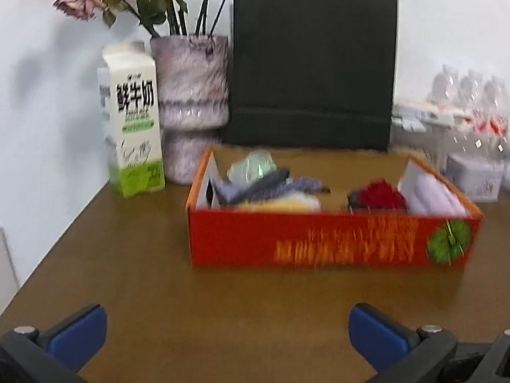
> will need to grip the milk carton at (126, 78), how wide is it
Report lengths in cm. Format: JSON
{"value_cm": 8.0}
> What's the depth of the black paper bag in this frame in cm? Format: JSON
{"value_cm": 52.8}
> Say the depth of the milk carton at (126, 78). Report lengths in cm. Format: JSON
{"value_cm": 50.7}
